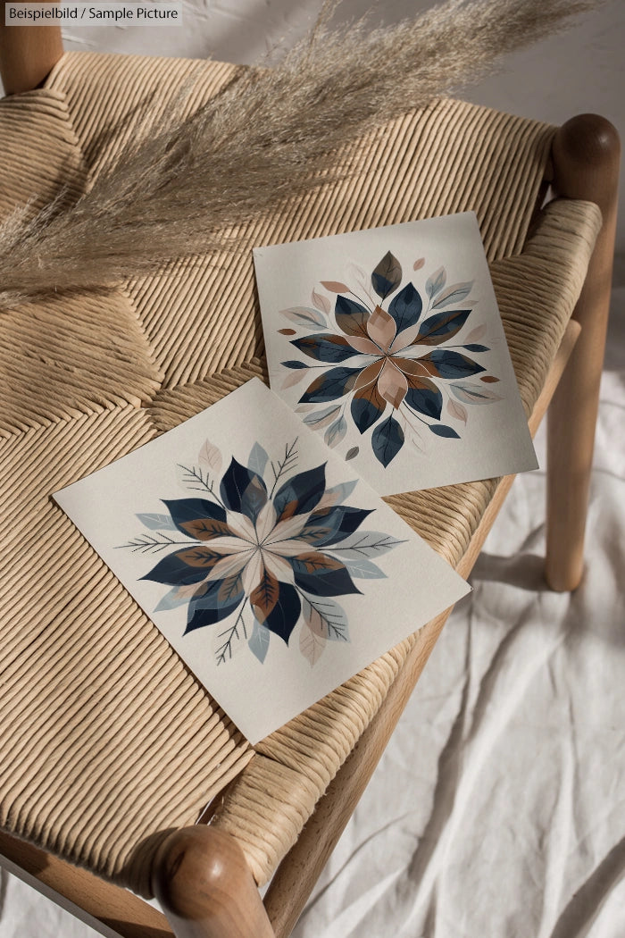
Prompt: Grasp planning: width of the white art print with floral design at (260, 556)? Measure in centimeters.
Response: About 17.4 centimeters.

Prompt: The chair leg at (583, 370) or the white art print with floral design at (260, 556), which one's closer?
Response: The white art print with floral design.

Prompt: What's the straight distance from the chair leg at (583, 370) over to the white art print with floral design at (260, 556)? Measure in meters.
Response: About 0.369 meters.

